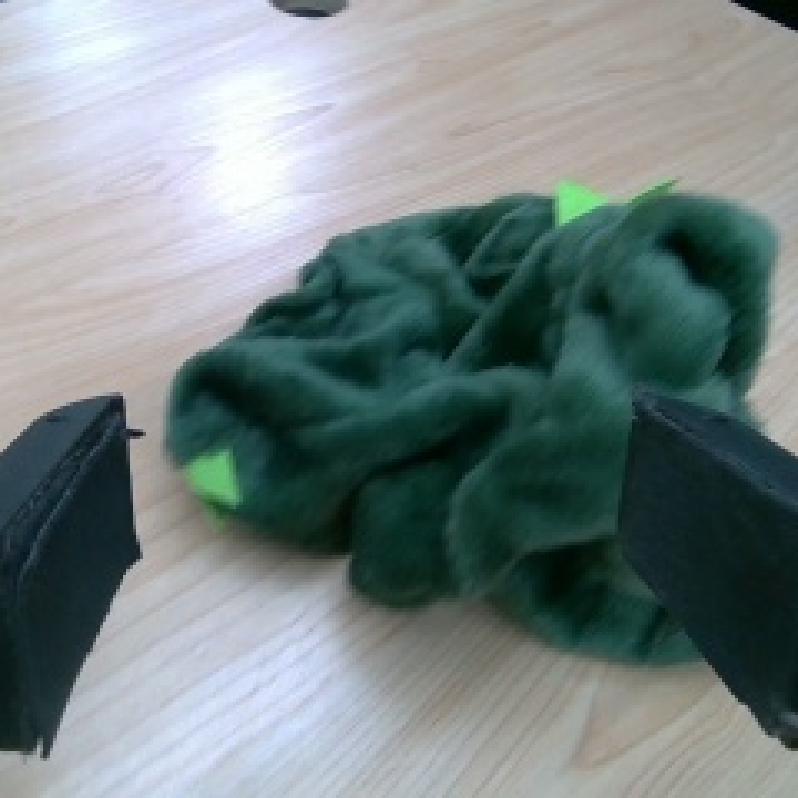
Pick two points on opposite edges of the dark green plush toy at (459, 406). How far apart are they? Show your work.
Actual size ≈ 13.6 cm
Edges: (414, 603), (507, 197)
Size in pixels = √((507 − 414)² + (603 − 197)²) = 417 px
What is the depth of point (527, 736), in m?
0.190
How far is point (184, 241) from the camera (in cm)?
29.9
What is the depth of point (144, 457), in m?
0.236
